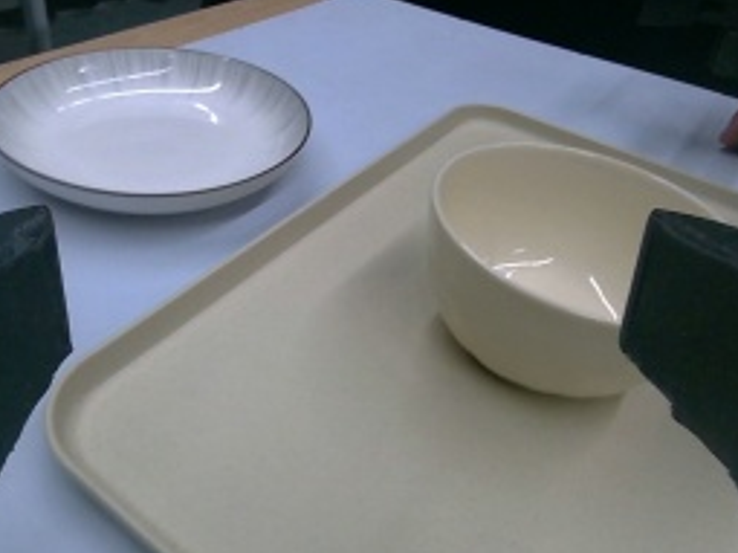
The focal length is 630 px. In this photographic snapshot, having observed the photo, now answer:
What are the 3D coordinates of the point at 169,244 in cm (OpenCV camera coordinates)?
(-10.0, -1.6, 30.6)

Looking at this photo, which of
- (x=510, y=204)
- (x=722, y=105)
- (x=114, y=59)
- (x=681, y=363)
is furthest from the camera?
(x=722, y=105)

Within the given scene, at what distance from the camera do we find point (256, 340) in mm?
262

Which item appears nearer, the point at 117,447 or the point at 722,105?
the point at 117,447

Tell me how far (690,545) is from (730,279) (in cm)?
18.2

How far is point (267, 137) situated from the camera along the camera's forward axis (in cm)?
38.2

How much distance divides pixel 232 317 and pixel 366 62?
1.091ft

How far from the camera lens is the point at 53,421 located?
202 mm

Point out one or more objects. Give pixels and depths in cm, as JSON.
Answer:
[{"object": "cream tray", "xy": [270, 470], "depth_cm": 21.7}, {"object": "cream bowl", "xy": [542, 259], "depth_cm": 32.1}, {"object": "white plate", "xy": [146, 123], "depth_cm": 38.9}]

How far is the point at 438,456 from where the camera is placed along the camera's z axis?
0.769ft

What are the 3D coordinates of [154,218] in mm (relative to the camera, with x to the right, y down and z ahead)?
(-113, -30, 320)

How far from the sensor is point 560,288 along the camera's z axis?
31.8cm

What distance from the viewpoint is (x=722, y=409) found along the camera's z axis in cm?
8.2

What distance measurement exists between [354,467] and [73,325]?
132 millimetres

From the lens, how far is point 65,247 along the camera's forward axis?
0.291 m

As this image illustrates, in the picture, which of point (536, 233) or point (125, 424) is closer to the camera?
point (125, 424)

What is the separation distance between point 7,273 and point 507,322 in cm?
18.1

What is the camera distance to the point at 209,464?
21.4 cm
